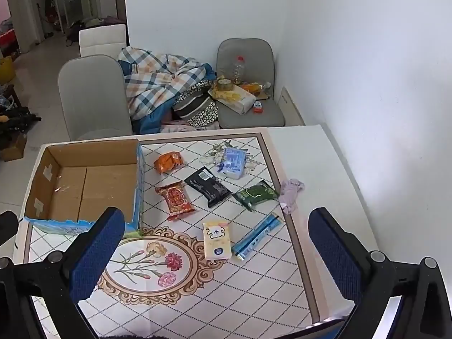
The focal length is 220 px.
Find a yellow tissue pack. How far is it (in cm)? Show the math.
Pixel: (217, 241)
Edges: (203, 242), (230, 239)
Size in pixels = √((230 − 203)² + (242 − 239)²) = 27 px
Real size ≈ 6.4 cm
Distance = focal length × real size ÷ size in pixels = 220 × 6.4 ÷ 27 = 52.1 cm
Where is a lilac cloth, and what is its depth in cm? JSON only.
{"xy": [291, 193], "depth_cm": 61.4}
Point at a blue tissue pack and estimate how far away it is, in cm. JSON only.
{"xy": [234, 163], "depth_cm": 68.1}
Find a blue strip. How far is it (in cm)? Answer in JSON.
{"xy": [256, 235], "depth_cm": 53.5}
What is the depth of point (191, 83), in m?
1.229
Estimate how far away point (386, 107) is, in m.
0.540
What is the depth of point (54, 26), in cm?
344.3
